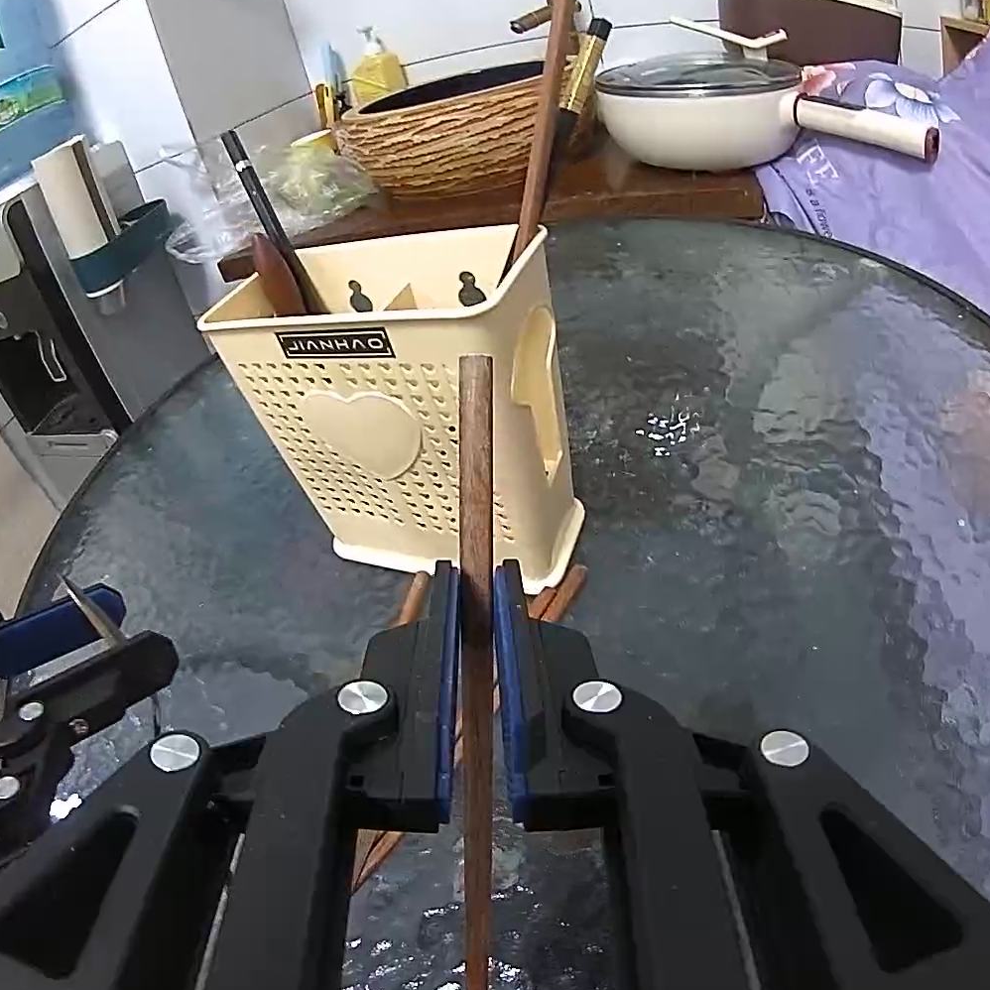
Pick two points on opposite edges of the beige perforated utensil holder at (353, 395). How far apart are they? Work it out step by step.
Actual size: about 16.5 cm
Edges: (367, 241), (411, 570)
Apparent size = sqrt((411 - 367)^2 + (570 - 241)^2) = 332 px
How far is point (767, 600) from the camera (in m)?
0.24
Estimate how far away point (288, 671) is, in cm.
27.8
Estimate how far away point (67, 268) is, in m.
0.75
